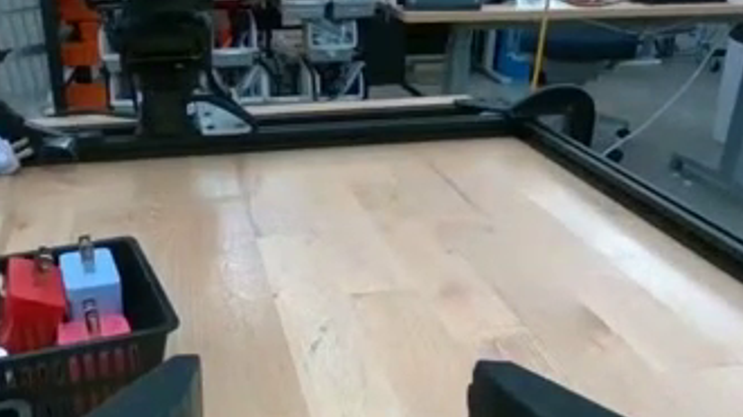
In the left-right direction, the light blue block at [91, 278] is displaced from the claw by 9.8 centimetres to the left.
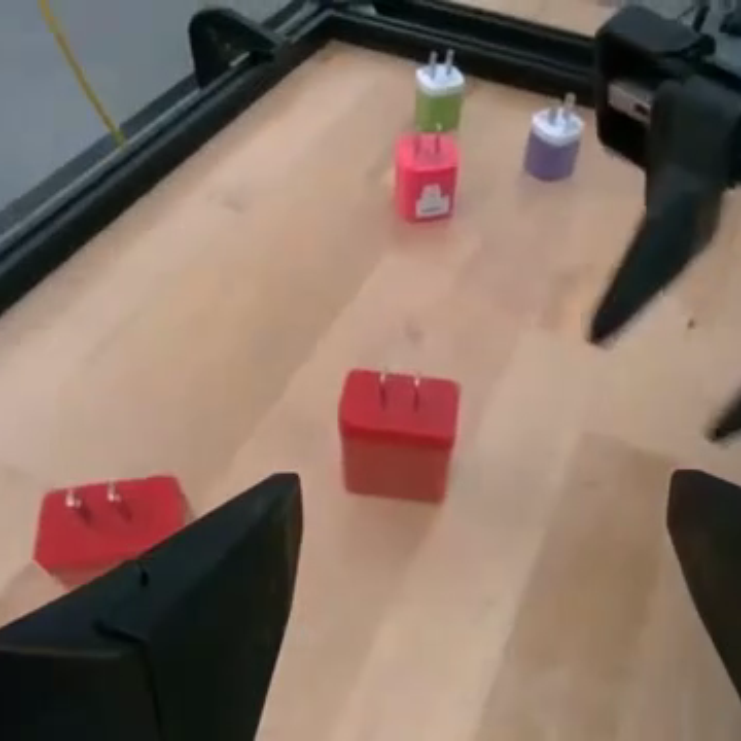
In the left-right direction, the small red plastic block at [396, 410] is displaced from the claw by 2.0 centimetres to the left.
